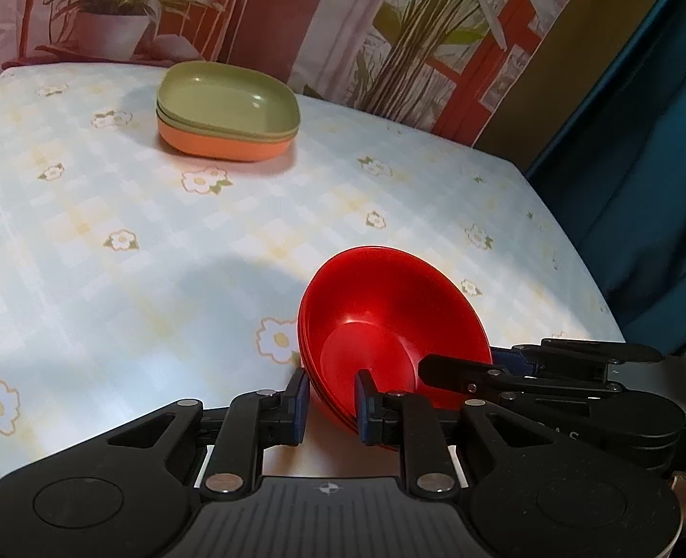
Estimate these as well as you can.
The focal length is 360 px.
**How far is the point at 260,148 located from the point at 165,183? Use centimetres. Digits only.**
8.3

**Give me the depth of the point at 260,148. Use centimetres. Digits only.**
27.9

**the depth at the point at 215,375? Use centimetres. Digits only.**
17.6

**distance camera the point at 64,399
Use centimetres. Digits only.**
13.1

